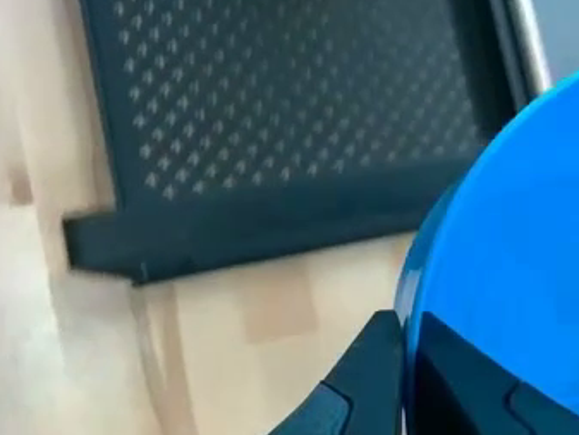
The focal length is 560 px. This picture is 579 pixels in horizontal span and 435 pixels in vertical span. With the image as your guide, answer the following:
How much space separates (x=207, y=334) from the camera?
30.2cm

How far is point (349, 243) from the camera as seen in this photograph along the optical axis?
31.4cm

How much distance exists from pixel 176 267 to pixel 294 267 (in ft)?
0.207

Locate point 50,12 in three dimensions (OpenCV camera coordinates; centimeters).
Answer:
(-12.5, -10.8, 32.0)

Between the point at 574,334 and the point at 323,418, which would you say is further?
the point at 574,334

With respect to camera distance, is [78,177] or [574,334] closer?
[574,334]

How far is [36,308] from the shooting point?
29.4cm

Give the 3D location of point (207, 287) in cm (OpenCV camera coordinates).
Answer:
(-4.3, 3.8, 30.6)

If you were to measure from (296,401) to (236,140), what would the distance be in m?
0.147

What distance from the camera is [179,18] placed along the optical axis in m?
0.327

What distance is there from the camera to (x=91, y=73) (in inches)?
12.40

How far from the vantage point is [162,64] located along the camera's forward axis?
32.2cm

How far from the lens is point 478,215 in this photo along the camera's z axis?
127 millimetres

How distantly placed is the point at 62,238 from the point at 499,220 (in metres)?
0.239

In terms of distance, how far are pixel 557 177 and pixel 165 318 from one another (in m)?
0.226

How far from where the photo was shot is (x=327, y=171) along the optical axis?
0.323m

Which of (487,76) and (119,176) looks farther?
(487,76)

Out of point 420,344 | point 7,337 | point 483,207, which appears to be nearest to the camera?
point 420,344

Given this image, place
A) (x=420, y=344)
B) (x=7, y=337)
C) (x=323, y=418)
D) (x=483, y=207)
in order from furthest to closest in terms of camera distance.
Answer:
(x=7, y=337) → (x=483, y=207) → (x=420, y=344) → (x=323, y=418)

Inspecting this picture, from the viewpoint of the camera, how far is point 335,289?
0.314 meters

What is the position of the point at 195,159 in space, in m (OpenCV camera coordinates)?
(-0.050, -0.031, 0.315)

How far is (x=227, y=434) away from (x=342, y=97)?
19.9 cm

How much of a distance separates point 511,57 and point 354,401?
12.63 inches
